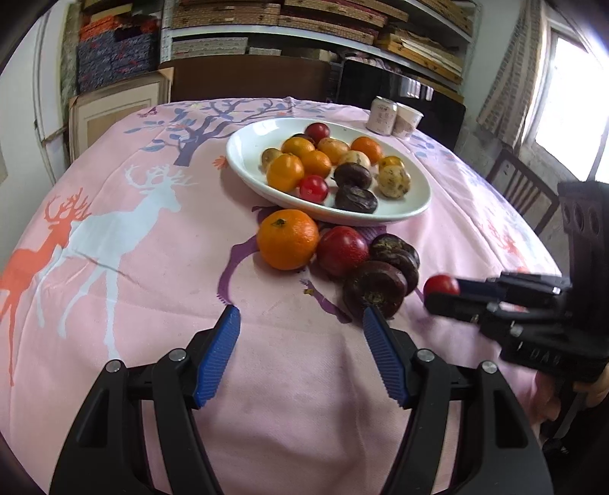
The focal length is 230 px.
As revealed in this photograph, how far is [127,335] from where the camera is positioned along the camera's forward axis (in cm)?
11.1

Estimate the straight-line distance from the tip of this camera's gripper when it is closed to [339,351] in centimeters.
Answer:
3.9

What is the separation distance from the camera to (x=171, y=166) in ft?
0.84

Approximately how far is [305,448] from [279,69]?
4.353ft

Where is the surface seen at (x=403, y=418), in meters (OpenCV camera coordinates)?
(0.063, 0.103, 0.107)

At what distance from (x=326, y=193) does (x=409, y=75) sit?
4.941 ft

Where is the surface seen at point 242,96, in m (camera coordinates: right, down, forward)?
(-0.297, -0.786, 0.977)

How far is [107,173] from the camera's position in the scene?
0.22 metres

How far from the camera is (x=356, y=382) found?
0.406ft

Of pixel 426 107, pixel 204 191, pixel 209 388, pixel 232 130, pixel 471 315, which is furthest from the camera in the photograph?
pixel 426 107

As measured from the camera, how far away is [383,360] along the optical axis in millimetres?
86

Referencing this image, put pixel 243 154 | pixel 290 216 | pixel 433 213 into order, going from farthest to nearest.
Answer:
pixel 433 213 > pixel 243 154 > pixel 290 216

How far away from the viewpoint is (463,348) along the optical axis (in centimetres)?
14.4

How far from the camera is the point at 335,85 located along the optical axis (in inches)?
40.88

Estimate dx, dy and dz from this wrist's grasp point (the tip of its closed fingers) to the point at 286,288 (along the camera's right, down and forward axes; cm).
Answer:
(-1.0, -0.8, 3.6)

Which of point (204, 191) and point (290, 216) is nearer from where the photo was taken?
point (290, 216)

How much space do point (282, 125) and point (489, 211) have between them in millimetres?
402

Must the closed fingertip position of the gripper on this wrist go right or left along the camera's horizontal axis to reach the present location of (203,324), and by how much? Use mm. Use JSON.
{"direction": "left", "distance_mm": 62}

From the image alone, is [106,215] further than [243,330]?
Yes

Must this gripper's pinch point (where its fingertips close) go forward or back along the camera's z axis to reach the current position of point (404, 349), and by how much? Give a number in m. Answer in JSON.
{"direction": "back", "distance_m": 0.051}

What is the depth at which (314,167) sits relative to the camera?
9.24 inches

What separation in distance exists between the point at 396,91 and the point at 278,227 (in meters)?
1.35

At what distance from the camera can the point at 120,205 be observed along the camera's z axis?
0.611 ft

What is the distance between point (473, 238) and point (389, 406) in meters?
0.25

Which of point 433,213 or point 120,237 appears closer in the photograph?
point 120,237

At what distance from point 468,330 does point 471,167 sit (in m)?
1.73

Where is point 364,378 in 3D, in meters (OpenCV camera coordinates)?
(0.039, 0.079, 0.126)
